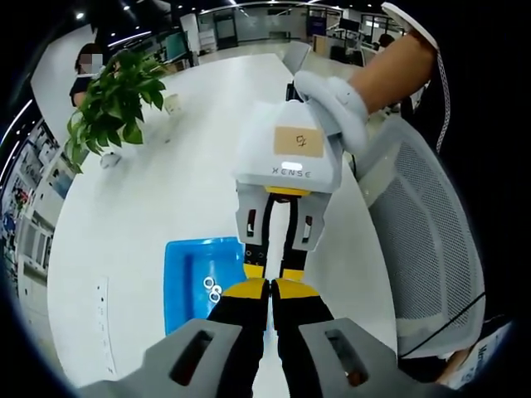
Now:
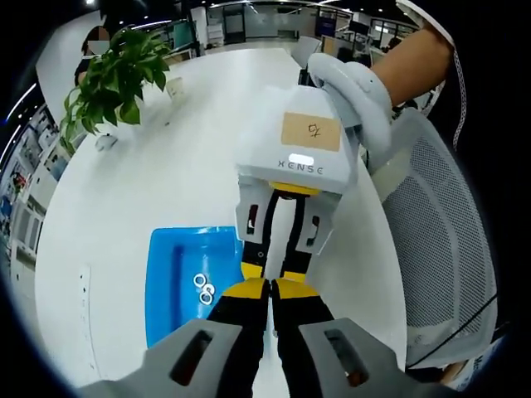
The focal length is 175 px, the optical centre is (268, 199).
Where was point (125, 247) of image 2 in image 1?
[139, 258]
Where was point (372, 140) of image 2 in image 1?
moved
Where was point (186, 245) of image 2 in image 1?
[195, 254]
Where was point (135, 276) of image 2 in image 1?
[150, 284]
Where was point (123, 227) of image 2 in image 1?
[135, 241]
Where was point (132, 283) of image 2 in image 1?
[147, 290]
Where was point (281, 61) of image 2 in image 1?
[272, 69]
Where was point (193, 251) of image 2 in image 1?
[202, 258]
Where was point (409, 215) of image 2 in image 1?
[396, 216]
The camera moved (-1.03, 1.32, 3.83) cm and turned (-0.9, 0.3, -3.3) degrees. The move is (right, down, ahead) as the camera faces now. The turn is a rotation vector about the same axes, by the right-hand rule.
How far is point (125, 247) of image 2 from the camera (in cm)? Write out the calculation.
Match in image 1: (139, 258)
Lens distortion: too large to triangulate
Depth ≈ 22.5 cm
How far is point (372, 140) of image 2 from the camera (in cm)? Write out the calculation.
Match in image 1: it moved, so can't triangulate
Depth ≈ 7.3 cm
